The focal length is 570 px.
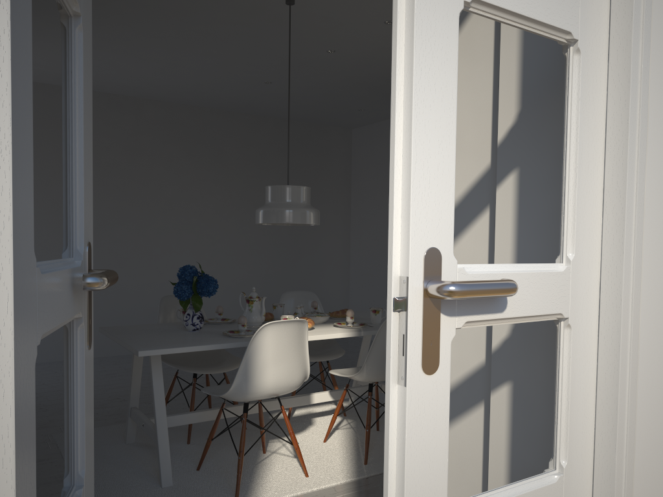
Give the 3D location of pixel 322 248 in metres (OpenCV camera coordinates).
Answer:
(-0.11, -0.28, 6.98)

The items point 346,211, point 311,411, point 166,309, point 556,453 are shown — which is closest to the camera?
point 556,453

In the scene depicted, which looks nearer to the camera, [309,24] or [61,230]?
[309,24]

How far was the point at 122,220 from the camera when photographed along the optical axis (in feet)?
18.6

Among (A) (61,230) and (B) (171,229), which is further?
(B) (171,229)

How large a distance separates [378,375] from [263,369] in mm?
691

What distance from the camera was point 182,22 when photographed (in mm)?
3744

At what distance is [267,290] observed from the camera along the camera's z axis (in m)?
6.60

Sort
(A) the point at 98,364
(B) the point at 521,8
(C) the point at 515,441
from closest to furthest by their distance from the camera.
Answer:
(B) the point at 521,8, (C) the point at 515,441, (A) the point at 98,364

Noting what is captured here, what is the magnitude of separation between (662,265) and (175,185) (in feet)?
17.4

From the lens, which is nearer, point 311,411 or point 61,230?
point 311,411

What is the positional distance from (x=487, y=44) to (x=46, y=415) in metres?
3.50

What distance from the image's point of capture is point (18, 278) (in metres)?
0.70

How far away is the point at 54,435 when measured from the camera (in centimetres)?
333

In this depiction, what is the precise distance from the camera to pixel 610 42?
4.00 ft

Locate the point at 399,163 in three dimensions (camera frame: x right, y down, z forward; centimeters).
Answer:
(11, -18, 96)

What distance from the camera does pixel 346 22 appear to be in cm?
370

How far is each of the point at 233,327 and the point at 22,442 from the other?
2508 millimetres

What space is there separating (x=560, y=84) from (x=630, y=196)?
0.37m

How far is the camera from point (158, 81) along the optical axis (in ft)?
16.8

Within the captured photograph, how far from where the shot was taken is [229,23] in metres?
3.75

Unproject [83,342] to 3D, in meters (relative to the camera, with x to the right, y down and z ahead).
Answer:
(-0.48, 0.14, 1.12)

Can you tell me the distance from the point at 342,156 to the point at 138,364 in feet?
15.1
